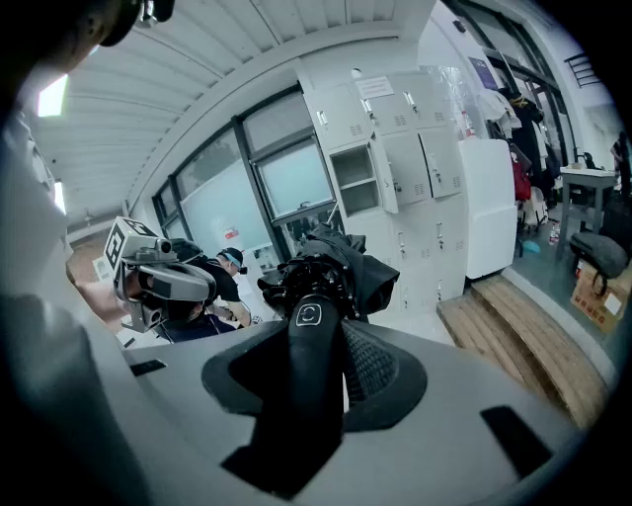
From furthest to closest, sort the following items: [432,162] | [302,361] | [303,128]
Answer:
[303,128], [432,162], [302,361]

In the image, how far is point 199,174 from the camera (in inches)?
73.77

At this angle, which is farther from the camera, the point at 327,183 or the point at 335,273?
the point at 327,183

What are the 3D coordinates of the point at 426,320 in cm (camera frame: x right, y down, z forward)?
(93.2, 59.9, 104.2)

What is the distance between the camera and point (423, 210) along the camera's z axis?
0.839 meters

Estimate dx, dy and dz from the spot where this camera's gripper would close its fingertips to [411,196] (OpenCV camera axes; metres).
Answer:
(0.606, -0.402, 0.721)

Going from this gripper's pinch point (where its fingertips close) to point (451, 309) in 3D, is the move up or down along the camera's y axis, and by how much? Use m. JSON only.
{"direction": "down", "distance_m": 0.425}

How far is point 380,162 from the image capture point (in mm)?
662

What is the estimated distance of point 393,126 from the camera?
698mm

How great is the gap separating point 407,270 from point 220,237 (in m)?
1.769

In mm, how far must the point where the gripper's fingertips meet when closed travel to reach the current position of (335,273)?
42

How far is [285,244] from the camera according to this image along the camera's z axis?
6.689ft

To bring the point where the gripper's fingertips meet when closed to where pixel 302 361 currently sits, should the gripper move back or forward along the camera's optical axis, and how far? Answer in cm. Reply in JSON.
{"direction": "back", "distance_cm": 2.8}

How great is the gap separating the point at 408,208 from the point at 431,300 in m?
0.811

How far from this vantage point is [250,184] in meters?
1.670

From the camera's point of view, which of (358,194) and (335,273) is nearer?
(335,273)

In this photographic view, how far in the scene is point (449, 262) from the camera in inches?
35.53

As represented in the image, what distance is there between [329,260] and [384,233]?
0.951 meters

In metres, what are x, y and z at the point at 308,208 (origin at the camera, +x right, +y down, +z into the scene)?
(-0.102, -0.506, 1.715)

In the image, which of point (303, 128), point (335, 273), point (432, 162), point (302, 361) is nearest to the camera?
point (302, 361)

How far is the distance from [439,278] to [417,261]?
0.271 m

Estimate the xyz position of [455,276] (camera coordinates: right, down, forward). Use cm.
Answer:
(110.1, 20.2, 92.4)

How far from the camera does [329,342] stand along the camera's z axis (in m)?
0.088

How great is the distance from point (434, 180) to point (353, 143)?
56.9 cm

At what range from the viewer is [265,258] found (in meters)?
2.188

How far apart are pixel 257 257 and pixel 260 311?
875 mm

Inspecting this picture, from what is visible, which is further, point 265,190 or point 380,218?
point 265,190
